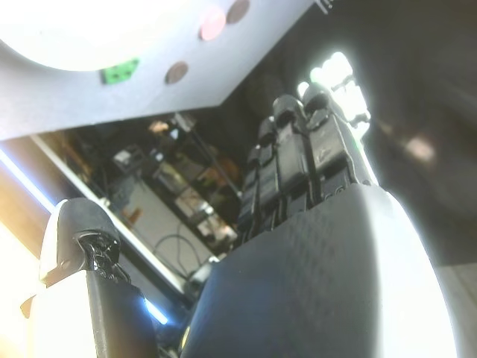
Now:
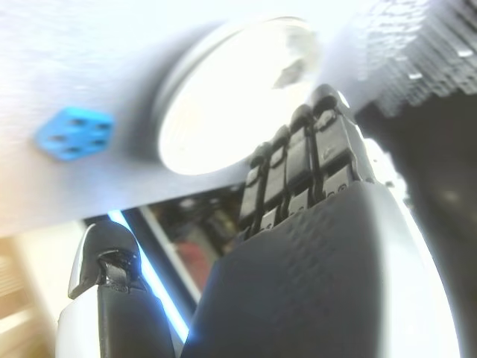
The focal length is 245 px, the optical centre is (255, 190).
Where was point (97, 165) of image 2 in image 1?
out of view
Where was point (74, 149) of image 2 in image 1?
out of view
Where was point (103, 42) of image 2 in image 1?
out of view
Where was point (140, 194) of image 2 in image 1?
[12, 115]
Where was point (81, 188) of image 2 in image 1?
out of view
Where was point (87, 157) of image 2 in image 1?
out of view
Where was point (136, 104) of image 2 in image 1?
out of view
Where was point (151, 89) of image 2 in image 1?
out of view
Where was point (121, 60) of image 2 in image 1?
out of view
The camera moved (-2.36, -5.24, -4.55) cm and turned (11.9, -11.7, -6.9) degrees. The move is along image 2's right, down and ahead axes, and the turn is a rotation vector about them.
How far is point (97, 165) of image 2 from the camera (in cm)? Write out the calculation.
Match in image 1: out of view, so can't triangulate
Depth by eye ≈ 23.6 cm
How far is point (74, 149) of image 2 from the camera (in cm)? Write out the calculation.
Match in image 1: out of view, so can't triangulate
Depth by eye ≈ 18.9 cm
